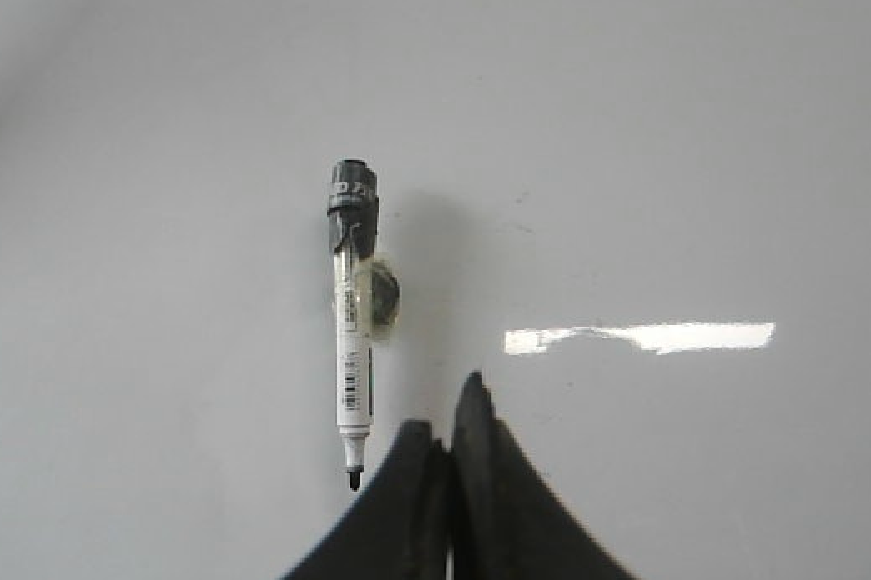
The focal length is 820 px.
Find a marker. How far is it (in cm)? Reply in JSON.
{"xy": [352, 190], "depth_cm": 34.1}
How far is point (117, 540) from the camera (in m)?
0.358
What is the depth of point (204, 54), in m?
0.388
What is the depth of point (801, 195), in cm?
37.5
